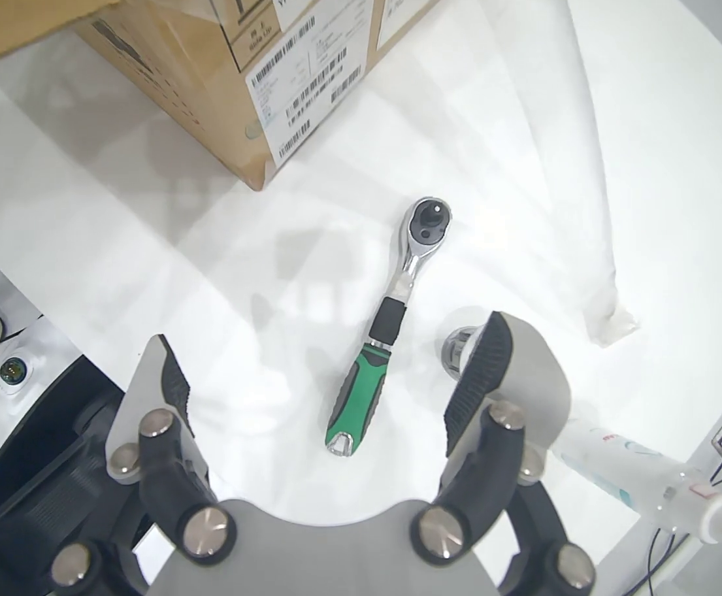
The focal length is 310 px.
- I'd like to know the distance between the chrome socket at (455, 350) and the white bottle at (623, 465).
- They're about 0.123m apart.
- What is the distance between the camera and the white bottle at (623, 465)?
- The depth is 0.197m.
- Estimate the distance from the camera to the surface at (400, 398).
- Maybe 0.256m.
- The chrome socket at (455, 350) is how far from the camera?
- 0.242m from the camera.
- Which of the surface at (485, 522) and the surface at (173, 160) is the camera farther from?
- The surface at (173, 160) is the farther one.
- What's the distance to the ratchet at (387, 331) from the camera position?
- I'd say 0.238m.
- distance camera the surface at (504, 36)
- Maybe 0.264m.
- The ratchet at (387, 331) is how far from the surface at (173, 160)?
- Just about 0.223m.
